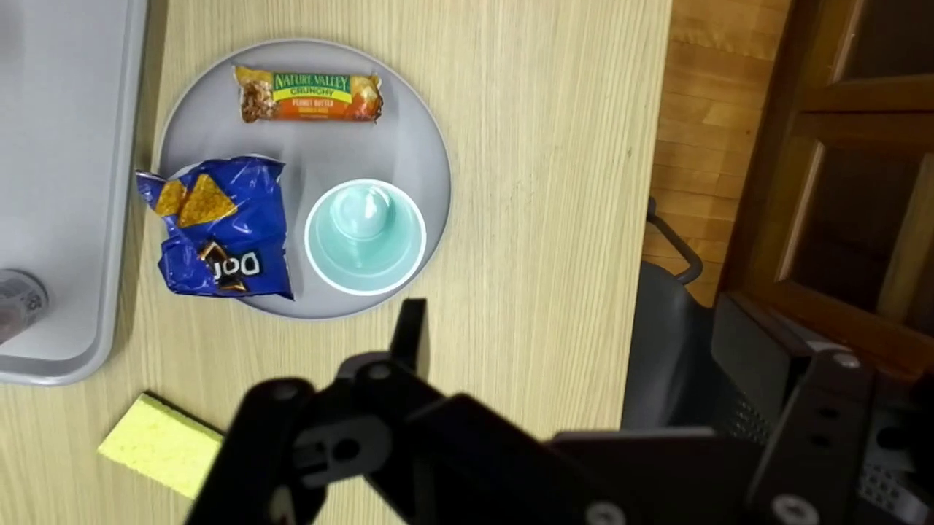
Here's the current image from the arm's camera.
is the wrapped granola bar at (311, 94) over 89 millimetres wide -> No.
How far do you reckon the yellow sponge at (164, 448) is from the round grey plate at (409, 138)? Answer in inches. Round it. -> 16 inches.
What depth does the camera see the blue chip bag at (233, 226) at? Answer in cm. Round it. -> 46 centimetres.
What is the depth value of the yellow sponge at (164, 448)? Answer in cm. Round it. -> 53 centimetres.
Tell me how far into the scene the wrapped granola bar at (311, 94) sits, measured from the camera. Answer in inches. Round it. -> 18 inches.
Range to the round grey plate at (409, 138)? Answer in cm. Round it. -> 51 centimetres.
